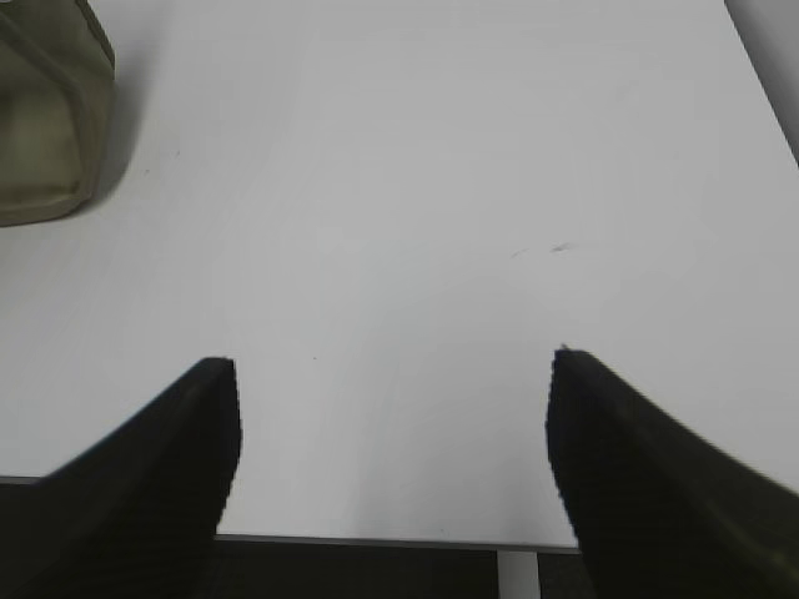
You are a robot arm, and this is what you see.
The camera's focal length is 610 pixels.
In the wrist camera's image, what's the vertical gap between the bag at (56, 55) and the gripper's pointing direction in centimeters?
Up 4.2 cm.

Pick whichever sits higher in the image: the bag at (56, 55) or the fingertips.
The bag at (56, 55).

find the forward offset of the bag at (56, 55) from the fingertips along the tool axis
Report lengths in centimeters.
29.0 cm.

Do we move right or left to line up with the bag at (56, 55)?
Left.

